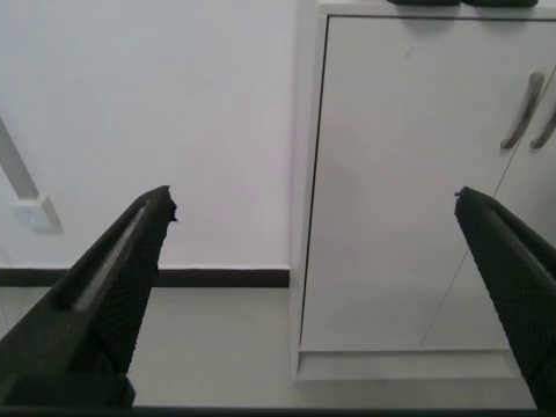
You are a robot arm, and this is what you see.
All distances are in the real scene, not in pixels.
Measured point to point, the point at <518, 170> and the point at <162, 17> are 53.8 cm apart.
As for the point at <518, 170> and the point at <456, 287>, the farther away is the point at <456, 287>.
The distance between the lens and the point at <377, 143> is 41.4 cm.
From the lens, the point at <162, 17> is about 57.2 cm away.
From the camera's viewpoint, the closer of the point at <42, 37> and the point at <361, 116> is the point at <361, 116>.
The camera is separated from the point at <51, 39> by 58.5 cm.
